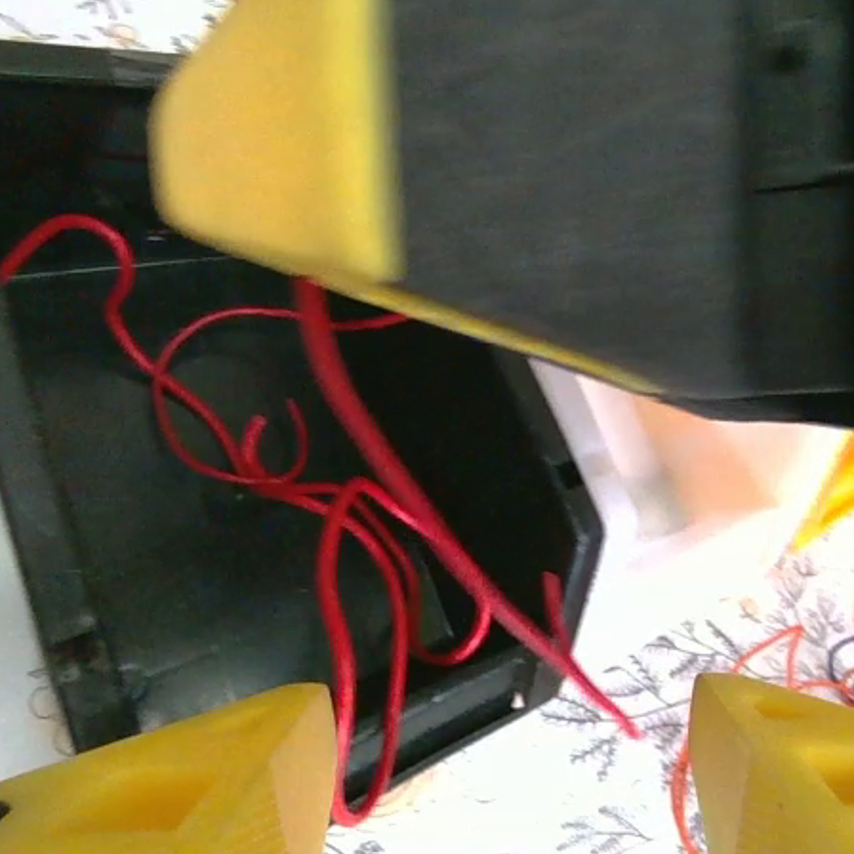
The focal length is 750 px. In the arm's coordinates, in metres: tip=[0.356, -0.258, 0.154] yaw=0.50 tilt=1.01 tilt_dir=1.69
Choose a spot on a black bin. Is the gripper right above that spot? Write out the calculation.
Black bin: pixel (170, 580)
Going straight down, the gripper lands at: (253, 761)
Gap right in the image ≈ -0.028 m
Gap up in the image ≈ 0.044 m
Image right, in the arm's axes = (cos(yaw), sin(yaw)) = (cos(0.50), sin(0.50)) = (0.878, 0.479)
Image up, in the arm's axes = (-sin(yaw), cos(yaw)) = (-0.479, 0.878)
Move = gap right × image right + gap up × image up = -0.028 × (0.878, 0.479) + 0.044 × (-0.479, 0.878) = (-0.046, 0.025) m
New position = tip + move = (0.356, -0.258) + (-0.046, 0.025) = (0.310, -0.233) m
Distance to move = √((-0.046)² + 0.025²) = 0.052 m
Lined up (within 0.02 m)? 0.052 ≥ 0.02, so no
